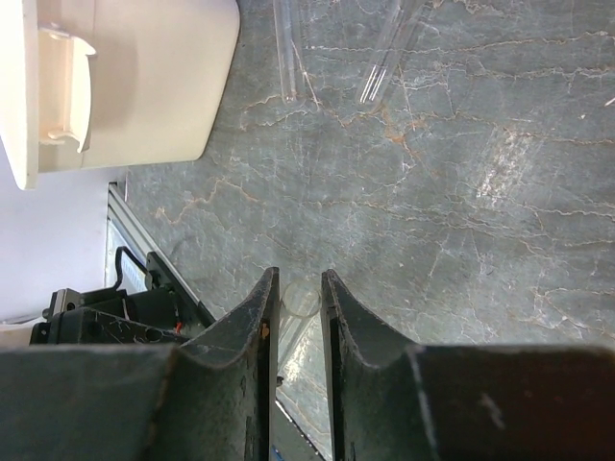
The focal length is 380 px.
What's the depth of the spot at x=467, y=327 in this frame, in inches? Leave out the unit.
9.3
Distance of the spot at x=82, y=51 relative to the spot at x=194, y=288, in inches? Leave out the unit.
12.4
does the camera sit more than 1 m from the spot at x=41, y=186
nope
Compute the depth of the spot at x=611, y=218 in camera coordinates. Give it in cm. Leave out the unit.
17.8
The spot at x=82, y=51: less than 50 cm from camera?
yep
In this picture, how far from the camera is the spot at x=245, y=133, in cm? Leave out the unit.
37.9
